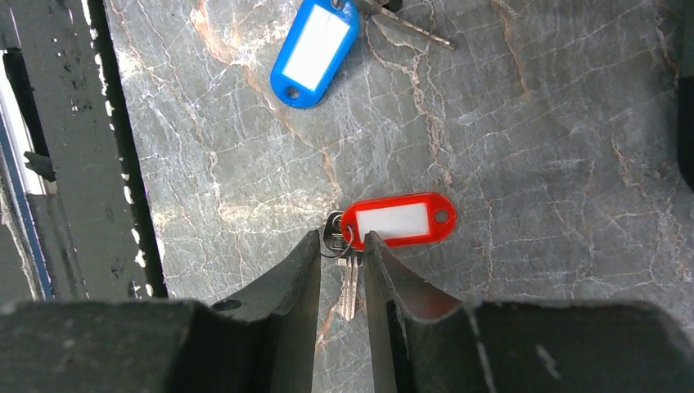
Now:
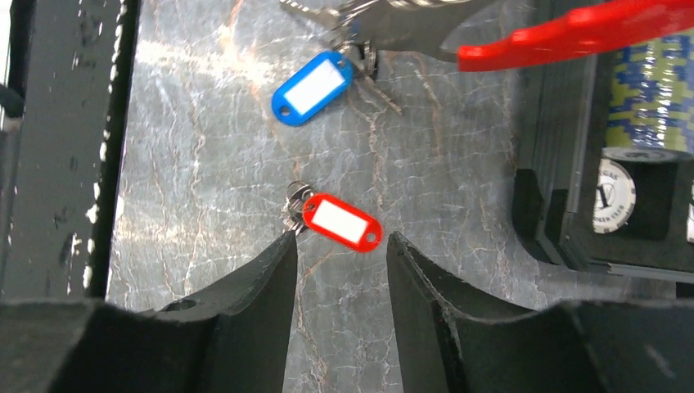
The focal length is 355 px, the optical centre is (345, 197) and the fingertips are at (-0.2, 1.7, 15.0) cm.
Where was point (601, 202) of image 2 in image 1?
out of view
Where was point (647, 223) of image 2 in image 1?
out of view
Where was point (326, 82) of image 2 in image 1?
[327, 36]
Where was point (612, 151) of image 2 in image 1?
out of view
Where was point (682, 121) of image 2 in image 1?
out of view
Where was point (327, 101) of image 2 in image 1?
[339, 63]
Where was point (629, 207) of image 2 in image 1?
out of view
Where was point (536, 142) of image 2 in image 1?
out of view
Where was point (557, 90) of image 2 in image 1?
out of view
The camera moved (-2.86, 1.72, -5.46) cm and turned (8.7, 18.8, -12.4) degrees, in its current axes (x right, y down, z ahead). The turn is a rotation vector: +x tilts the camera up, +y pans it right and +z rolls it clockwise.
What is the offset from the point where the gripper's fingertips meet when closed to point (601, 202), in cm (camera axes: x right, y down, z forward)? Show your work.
Same point in image 1: out of view, so can't triangulate
Depth by eye ≈ 18.7 cm
Right of the camera = (x − centre x) × depth / focal length = (601 − 345) × 18.7 / 355 = 13.5 cm
Down from the camera = (y − centre y) × depth / focal length = (202 − 197) × 18.7 / 355 = 0.3 cm
Offset = (right, down, depth) − fingertips = (13.5, 0.3, 18.7) − (-0.2, 1.7, 15.0) = (13.7, -1.4, 3.7) cm
Between the fingers? no
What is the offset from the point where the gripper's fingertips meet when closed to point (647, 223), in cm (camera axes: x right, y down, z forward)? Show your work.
Same point in image 1: out of view, so can't triangulate
Depth by eye ≈ 18.1 cm
Right of the camera ≈ 15.6 cm
Down from the camera ≈ 1.4 cm
Offset = (right, down, depth) − fingertips = (15.6, 1.4, 18.1) − (-0.2, 1.7, 15.0) = (15.8, -0.3, 3.1) cm
Between the fingers? no
